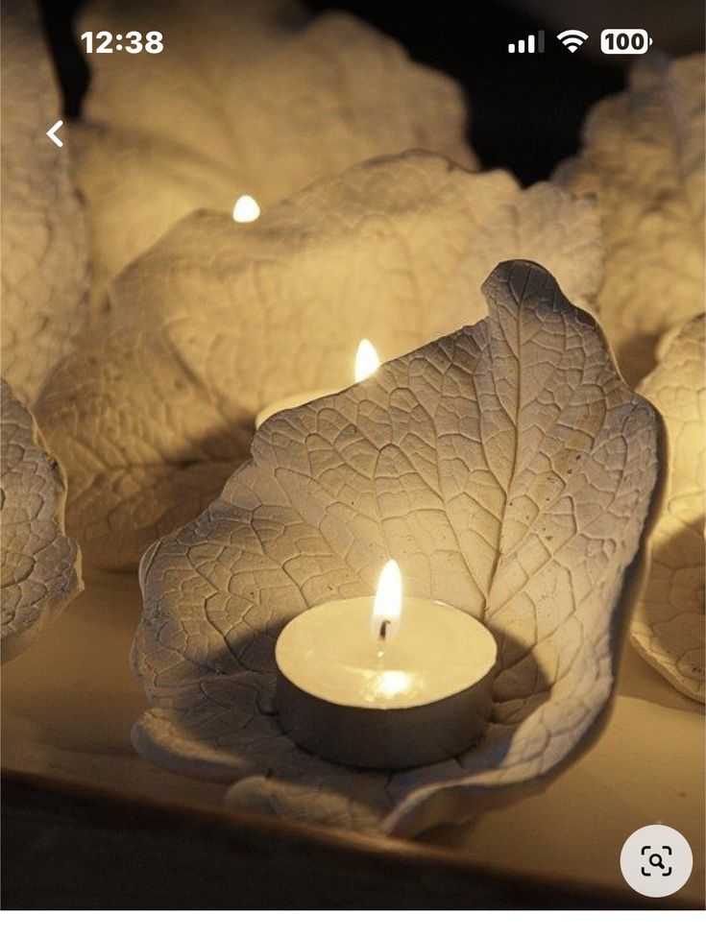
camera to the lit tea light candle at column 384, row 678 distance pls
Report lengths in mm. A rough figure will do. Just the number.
360
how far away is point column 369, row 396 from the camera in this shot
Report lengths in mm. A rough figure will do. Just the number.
394
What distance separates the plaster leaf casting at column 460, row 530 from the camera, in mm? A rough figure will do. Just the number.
389
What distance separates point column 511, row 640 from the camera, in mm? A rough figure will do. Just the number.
374
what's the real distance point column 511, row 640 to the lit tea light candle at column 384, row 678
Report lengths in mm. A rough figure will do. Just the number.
28
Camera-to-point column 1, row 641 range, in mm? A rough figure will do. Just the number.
372
